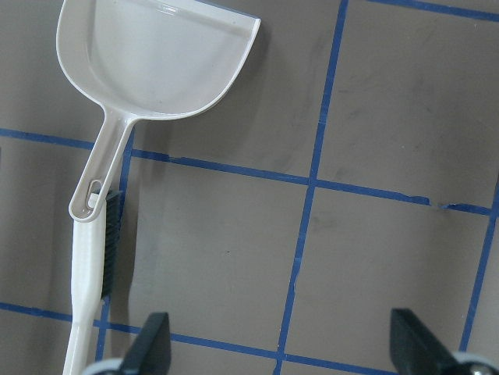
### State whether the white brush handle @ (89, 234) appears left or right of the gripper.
left

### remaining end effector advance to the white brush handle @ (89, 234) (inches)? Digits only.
10.5

